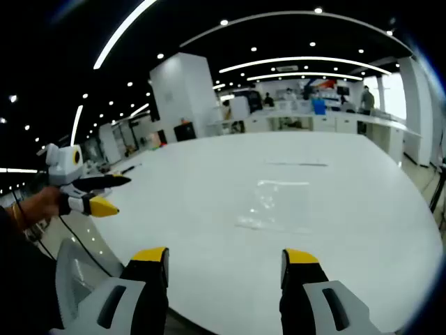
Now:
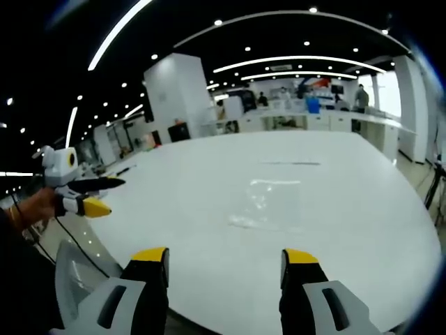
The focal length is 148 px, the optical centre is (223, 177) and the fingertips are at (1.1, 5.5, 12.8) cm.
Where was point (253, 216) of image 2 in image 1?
[259, 216]
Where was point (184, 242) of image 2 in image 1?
[188, 242]
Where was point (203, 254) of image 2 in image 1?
[208, 254]
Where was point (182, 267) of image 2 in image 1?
[182, 267]
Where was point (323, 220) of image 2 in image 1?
[328, 221]
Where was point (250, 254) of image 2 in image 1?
[256, 255]
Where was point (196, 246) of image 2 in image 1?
[201, 246]
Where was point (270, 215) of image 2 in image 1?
[276, 215]
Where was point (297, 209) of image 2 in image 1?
[303, 210]
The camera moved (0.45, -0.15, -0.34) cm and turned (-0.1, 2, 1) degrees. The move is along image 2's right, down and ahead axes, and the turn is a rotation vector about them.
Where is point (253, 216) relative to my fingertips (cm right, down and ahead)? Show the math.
Match in image 1: (259, 216)
Lens distortion: small
Corrected for the turn = (259, 216) rotated by (0.1, -2, -1) degrees = (254, 215)
Parallax in x = 254 - 253 = 1 px, too small to triangulate
Estimated depth ≈ 34.5 cm
Right of the camera ≈ 7.1 cm
Down from the camera ≈ 9.3 cm
Offset = (right, down, depth) - fingertips = (7.1, 9.3, 34.5) - (1.1, 5.5, 12.8) = (6.0, 3.8, 21.7) cm
Would the fingertips close on that exact spot? no
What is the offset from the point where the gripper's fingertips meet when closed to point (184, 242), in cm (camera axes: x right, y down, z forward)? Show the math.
Match in image 1: (188, 242)
Lens distortion: small
Corrected for the turn = (188, 242) rotated by (0.1, -2, -1) degrees = (184, 243)
Parallax in y = 243 - 242 = 1 px, too small to triangulate
Estimated depth ≈ 31.1 cm
Right of the camera ≈ -9.2 cm
Down from the camera ≈ 14.9 cm
Offset = (right, down, depth) - fingertips = (-9.2, 14.9, 31.1) - (1.1, 5.5, 12.8) = (-10.3, 9.4, 18.3) cm
Would the fingertips close on that exact spot? no
